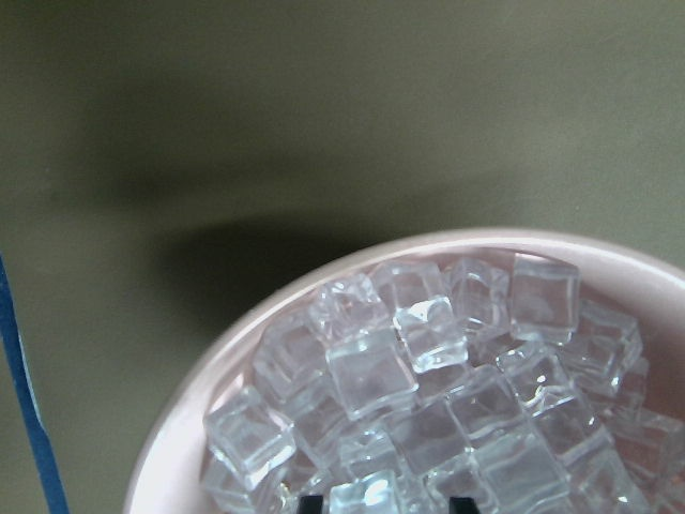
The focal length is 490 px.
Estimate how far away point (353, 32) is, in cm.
20.6
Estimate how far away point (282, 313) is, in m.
0.17
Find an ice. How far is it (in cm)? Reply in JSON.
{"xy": [543, 311], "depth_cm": 16.6}
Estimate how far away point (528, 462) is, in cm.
17.1
